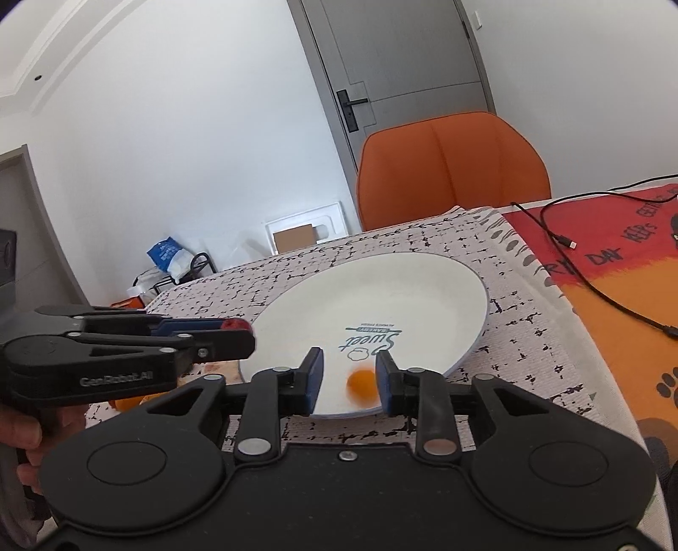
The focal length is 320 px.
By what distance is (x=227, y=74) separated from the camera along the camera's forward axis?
1416 mm

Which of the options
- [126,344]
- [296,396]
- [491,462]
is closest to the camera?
[491,462]

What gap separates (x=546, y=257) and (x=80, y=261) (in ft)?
10.109

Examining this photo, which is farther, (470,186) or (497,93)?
(497,93)

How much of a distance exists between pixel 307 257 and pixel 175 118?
1729 mm

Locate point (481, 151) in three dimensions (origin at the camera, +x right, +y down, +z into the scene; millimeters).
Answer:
(329, -317, 689)

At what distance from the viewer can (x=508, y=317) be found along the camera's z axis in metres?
0.240

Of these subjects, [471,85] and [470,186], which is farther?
[471,85]

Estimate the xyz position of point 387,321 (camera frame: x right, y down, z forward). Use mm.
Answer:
(36, 37, 285)

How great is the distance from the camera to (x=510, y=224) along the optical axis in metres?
0.401

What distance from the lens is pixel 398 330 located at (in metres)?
0.267

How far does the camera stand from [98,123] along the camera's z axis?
1528 millimetres

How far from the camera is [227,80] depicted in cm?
143.7

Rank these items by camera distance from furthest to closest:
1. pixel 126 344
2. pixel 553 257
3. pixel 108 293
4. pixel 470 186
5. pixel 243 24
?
pixel 108 293 > pixel 243 24 > pixel 470 186 > pixel 553 257 > pixel 126 344

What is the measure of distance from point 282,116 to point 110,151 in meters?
1.334

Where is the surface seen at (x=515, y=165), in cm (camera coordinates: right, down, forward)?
(40.2, -27.5, 64.8)

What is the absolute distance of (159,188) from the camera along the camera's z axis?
5.793ft

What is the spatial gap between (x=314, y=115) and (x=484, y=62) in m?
0.962

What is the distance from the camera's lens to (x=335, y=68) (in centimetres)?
137.7

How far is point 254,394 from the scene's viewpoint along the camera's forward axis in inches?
3.13

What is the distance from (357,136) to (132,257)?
6.103 feet

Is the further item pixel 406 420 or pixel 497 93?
pixel 497 93

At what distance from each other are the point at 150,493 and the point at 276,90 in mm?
1808
